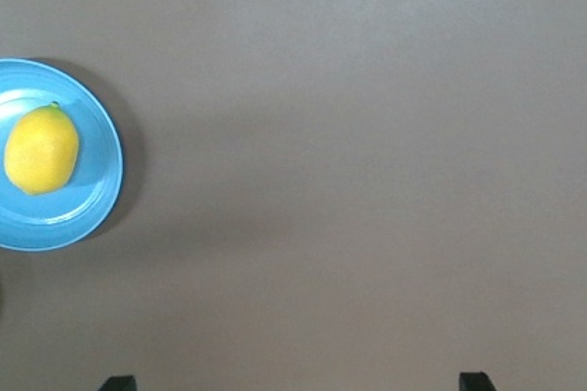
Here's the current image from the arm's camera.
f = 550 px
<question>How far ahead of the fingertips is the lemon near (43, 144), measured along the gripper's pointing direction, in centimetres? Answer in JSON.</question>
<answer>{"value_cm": 34.5}</answer>
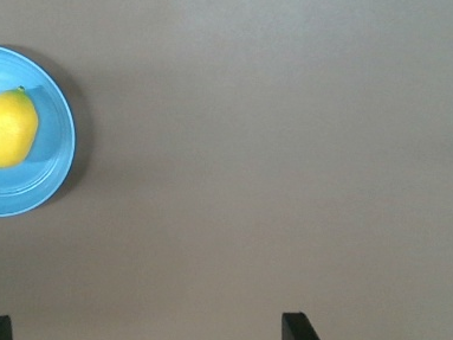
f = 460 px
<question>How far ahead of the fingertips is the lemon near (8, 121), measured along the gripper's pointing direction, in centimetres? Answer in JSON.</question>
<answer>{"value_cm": 30.7}</answer>
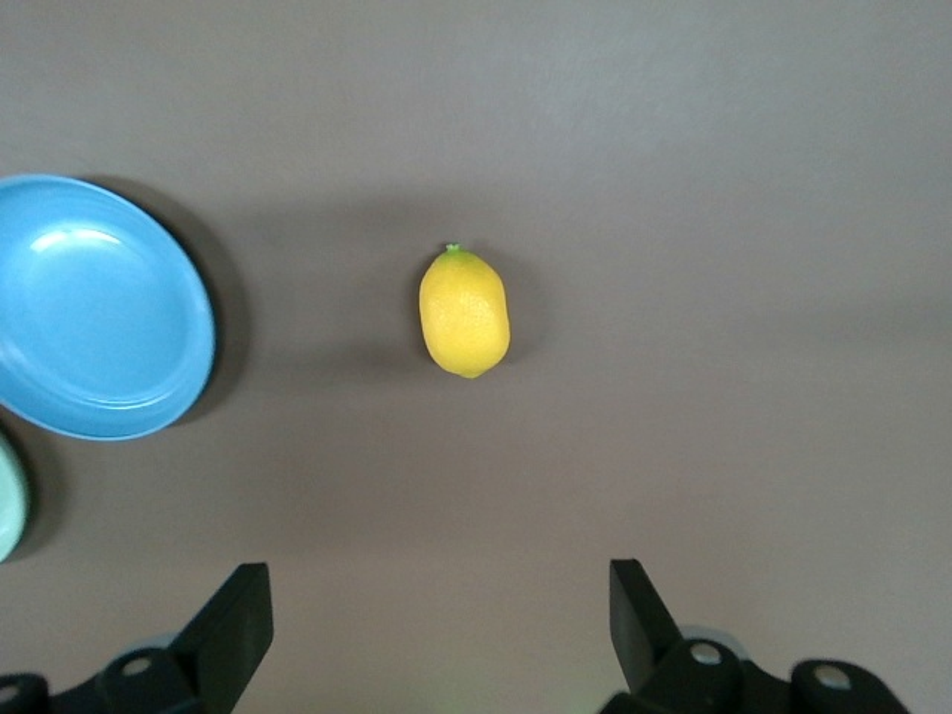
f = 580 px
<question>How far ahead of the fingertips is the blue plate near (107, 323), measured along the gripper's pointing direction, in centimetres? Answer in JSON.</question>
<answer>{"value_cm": 28.0}</answer>
